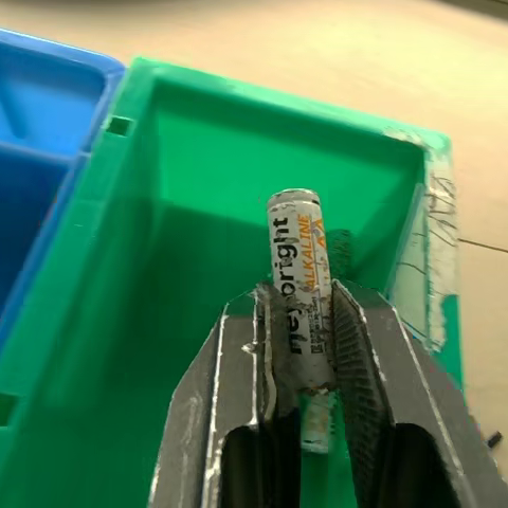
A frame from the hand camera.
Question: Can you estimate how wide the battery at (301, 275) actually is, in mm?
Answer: That'd be about 11 mm.

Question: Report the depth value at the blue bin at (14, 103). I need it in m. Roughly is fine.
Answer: 0.18 m or so.

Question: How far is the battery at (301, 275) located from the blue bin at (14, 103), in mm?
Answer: Close to 156 mm.

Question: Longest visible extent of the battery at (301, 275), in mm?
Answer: 46 mm or so.

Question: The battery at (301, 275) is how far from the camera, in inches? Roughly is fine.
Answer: 4 in, roughly.

